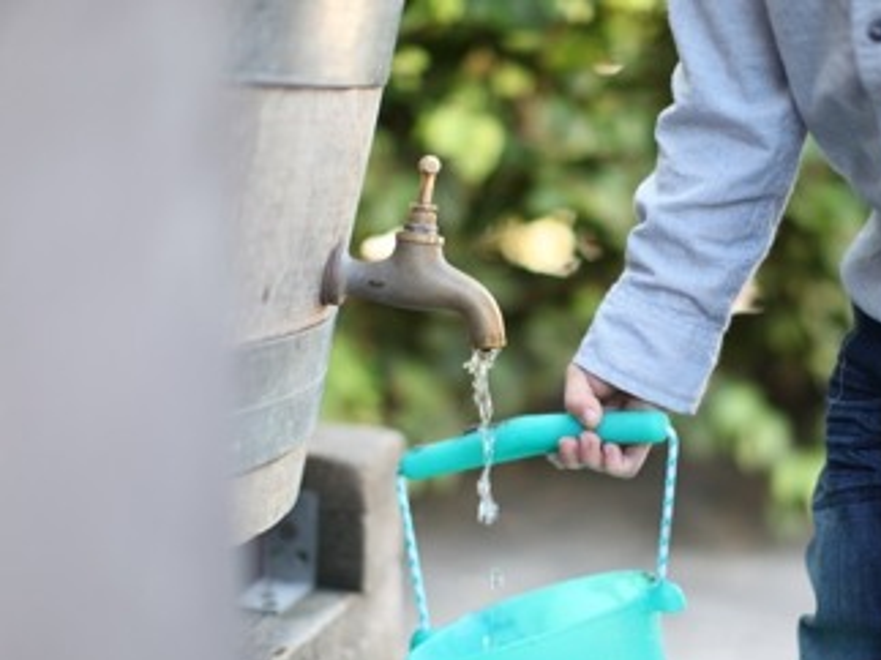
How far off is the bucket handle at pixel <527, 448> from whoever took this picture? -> I'd say 1.84 meters.
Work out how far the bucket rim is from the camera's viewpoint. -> Approximately 1.77 meters.
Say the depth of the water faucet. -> Around 1.81 meters.
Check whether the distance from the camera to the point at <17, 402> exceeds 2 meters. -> no
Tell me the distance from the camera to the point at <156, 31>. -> Roughly 1.41 meters from the viewpoint.
